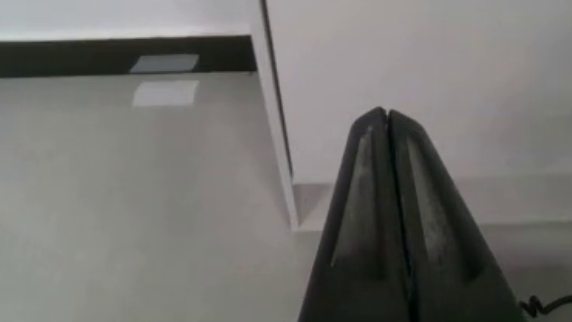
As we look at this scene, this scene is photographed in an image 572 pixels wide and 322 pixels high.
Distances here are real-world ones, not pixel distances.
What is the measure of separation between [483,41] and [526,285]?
0.35m

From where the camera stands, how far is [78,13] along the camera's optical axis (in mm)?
720

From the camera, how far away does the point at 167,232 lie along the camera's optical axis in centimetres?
65.4

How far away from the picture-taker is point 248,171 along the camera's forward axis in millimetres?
687

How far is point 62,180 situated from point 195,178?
0.567ft

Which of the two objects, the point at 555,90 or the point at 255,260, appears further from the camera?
the point at 255,260

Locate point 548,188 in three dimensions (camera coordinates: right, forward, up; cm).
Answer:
(34.2, 63.0, -3.6)

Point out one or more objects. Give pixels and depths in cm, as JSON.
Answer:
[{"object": "floor", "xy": [37, 250], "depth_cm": 65.9}]

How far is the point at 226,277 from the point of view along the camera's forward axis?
0.62 metres

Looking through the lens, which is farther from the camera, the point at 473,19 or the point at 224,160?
the point at 224,160

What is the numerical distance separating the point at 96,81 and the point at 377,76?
1.610ft

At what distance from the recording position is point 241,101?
2.407ft

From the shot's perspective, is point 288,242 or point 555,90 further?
point 288,242

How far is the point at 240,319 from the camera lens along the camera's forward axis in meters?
0.60

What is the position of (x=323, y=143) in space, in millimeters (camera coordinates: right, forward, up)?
(38, 502, 17)

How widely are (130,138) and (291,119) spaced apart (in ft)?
1.08

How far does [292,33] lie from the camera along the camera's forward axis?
38.4cm

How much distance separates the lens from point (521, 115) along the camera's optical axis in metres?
0.46
